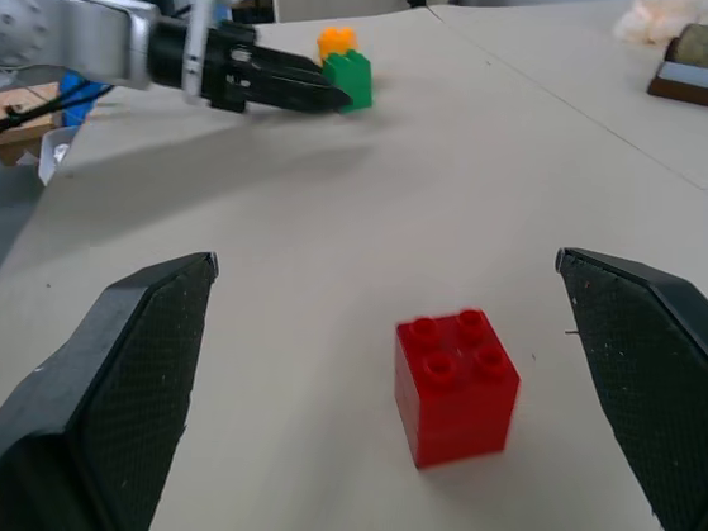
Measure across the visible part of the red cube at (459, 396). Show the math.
Physical size ≈ 4.8 cm
Opposite edges: (441, 316), (473, 457)
Size in pixels = √((473 − 441)² + (457 − 316)²) = 145 px
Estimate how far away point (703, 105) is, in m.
0.410
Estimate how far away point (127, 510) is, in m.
0.063
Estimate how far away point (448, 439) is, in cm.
15.8
